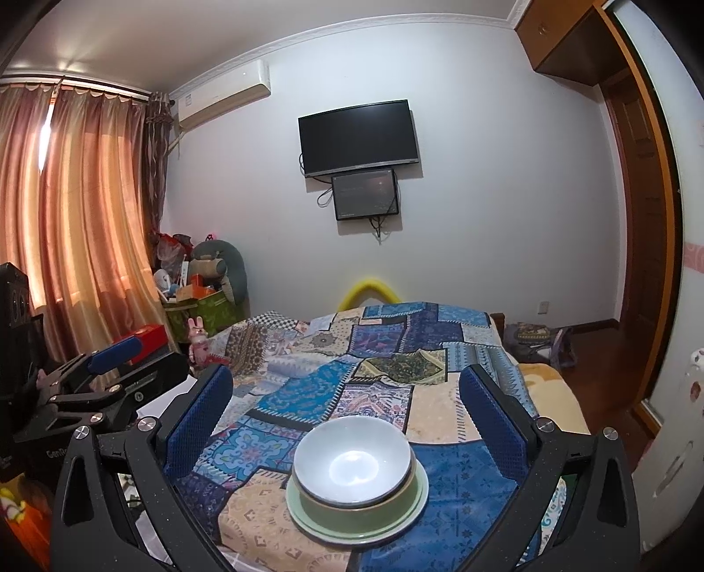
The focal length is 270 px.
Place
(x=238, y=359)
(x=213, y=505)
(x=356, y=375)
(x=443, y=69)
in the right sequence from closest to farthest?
(x=213, y=505)
(x=356, y=375)
(x=238, y=359)
(x=443, y=69)

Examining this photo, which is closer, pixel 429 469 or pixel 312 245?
pixel 429 469

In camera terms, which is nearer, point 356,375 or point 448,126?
point 356,375

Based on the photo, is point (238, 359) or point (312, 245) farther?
point (312, 245)

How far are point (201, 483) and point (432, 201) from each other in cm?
171.0

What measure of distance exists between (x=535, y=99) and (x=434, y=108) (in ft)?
2.66

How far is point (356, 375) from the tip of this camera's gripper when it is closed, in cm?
56.0

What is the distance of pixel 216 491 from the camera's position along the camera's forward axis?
309 mm

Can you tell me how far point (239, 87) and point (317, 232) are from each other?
1288mm

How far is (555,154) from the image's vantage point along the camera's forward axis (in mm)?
1263

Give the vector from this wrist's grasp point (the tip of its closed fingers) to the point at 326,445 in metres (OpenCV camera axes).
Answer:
(-0.025, 0.175, 0.203)

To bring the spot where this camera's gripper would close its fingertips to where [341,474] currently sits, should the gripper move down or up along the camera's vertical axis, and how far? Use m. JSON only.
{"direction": "down", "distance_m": 0.205}

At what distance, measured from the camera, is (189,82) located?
1543 mm

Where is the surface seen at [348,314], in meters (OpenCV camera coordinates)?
(0.018, 0.092, 1.116)

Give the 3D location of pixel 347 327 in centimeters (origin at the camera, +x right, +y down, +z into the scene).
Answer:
(1.2, 13.2, 103.5)

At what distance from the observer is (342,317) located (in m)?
1.12

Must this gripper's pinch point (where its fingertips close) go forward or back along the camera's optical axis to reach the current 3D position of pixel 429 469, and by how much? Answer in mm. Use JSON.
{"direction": "forward", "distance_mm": 197}

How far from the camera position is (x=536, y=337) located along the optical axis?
128.7 cm

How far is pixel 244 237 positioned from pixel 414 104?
151.2cm

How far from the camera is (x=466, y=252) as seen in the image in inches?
62.81

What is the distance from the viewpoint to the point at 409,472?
26.4 centimetres

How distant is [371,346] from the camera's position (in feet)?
2.73

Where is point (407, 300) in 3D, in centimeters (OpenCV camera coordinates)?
(41.7, 5.1, 175.7)

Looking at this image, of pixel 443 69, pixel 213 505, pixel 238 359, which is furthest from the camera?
pixel 443 69

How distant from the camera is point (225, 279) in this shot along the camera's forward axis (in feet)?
5.86

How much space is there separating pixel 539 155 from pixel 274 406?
2019 mm

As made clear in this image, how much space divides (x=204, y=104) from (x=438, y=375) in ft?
7.65
